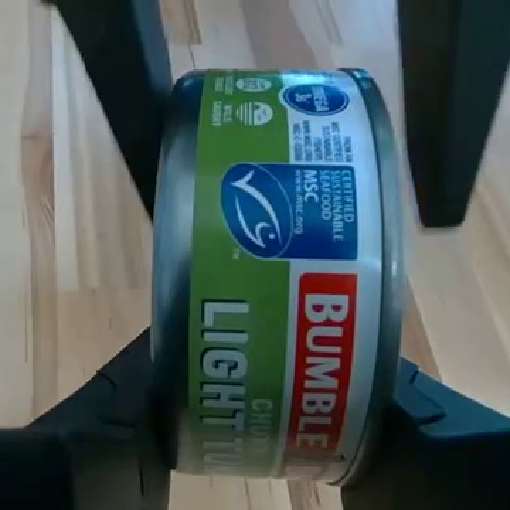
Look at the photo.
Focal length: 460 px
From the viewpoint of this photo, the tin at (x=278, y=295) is 0.062 meters away.
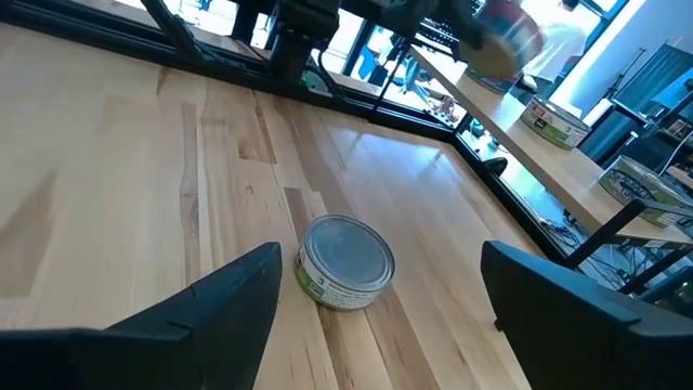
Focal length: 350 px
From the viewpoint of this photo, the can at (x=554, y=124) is 0.445 meters away.
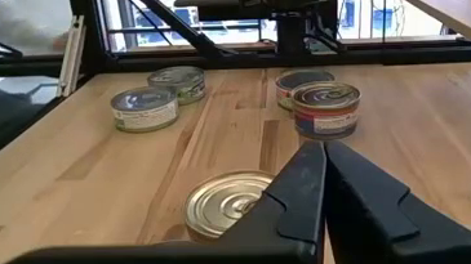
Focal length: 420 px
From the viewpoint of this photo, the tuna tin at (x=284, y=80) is 0.622 meters away.
